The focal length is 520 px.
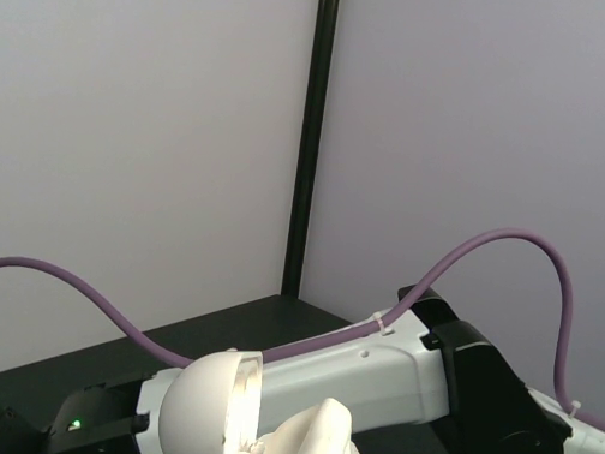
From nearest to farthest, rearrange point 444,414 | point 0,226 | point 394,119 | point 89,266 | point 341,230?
point 444,414 → point 0,226 → point 89,266 → point 394,119 → point 341,230

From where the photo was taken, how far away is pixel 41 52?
658mm

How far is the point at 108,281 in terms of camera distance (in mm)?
812

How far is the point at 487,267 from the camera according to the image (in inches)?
34.21

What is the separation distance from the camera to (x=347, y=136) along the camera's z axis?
1.03 meters

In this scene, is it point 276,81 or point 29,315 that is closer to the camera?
point 29,315

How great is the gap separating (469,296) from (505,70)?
0.37 m

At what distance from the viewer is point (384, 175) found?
983 millimetres

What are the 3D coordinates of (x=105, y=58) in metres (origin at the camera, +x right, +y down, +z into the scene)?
(-0.272, -0.232, 0.721)

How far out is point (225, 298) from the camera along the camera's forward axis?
101.9cm

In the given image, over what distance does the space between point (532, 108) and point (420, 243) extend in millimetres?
291

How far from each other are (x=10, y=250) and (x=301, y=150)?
58.0cm

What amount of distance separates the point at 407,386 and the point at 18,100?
1.965ft

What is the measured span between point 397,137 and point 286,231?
311 millimetres

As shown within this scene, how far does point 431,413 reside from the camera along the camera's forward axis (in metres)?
0.30

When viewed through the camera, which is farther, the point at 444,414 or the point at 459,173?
the point at 459,173

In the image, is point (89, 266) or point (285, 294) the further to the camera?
point (285, 294)

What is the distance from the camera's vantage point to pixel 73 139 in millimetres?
717

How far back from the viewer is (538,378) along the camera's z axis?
2.741 feet

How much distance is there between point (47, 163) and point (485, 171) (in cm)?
66.0

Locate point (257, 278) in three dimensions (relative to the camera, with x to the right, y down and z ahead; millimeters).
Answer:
(-93, 105, 1076)

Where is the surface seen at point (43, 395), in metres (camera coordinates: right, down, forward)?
(-0.332, 0.216, 0.662)

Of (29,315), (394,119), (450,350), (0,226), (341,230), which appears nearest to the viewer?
(450,350)
